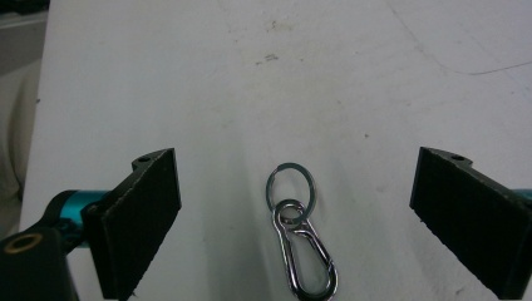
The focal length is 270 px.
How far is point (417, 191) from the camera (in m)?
0.099
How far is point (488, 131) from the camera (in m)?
0.153
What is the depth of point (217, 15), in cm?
21.1
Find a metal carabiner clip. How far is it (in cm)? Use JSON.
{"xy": [304, 230], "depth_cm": 13.5}
